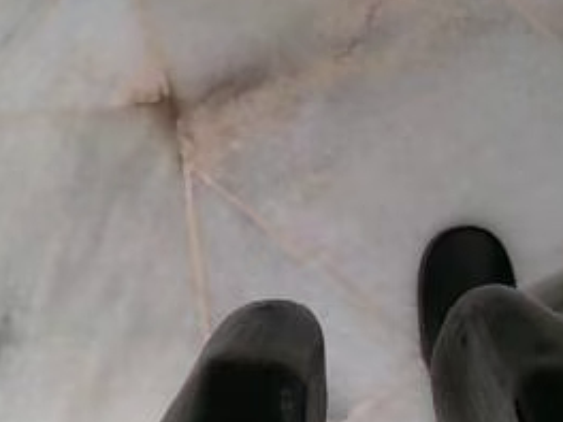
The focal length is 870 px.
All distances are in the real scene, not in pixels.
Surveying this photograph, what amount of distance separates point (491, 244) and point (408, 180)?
0.250 ft

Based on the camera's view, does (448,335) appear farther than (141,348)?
No

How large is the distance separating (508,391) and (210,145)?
0.577 m

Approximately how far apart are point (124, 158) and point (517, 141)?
0.288m

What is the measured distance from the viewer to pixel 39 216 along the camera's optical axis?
659 mm

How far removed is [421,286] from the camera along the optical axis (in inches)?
24.62

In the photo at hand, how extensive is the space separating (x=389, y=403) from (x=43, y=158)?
1.041 feet

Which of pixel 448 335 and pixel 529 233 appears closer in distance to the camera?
pixel 448 335

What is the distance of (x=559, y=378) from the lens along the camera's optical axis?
73 millimetres

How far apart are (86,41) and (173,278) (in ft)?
0.609

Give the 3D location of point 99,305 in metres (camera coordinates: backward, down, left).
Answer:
(-0.656, 0.072, 0.138)

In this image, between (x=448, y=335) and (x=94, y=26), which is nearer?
(x=448, y=335)

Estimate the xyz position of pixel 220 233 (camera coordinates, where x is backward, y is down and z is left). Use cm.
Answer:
(-64.4, 1.7, 4.5)

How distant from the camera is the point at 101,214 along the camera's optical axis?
653 mm

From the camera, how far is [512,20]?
61.4cm

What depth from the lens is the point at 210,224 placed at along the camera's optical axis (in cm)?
64.4

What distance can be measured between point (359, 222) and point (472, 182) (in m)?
0.087

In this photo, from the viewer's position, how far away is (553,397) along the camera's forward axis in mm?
70

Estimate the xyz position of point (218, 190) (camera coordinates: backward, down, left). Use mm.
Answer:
(-642, -15, 46)

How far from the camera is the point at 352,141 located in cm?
63.0

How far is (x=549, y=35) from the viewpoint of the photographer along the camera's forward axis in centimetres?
61.2
